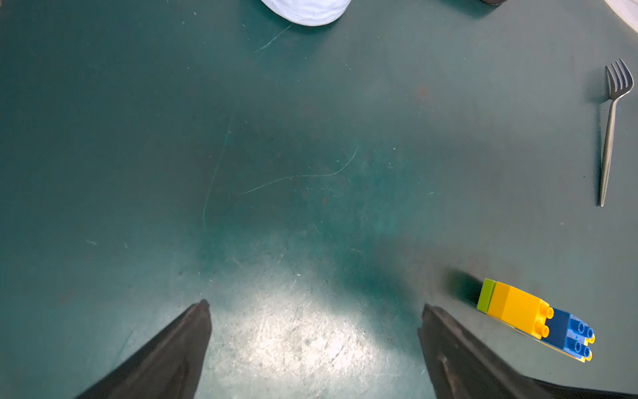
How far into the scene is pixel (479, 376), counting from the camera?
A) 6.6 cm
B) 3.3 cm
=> A
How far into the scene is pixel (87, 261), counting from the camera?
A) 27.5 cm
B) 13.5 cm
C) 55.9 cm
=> B
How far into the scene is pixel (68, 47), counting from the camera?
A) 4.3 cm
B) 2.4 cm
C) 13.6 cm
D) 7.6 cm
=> C
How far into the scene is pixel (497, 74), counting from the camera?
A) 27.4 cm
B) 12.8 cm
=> A
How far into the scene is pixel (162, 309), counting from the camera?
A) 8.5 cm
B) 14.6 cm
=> B
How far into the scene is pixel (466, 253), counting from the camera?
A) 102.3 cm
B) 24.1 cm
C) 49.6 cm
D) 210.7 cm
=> B
